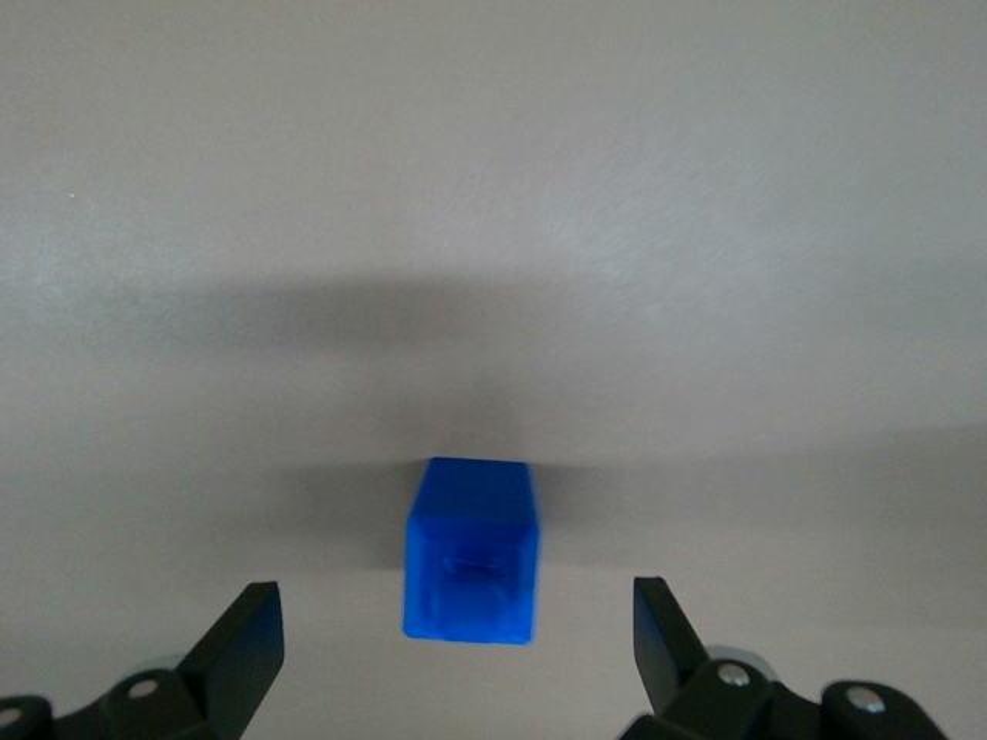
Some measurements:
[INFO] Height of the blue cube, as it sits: 70mm
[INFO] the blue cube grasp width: 44mm
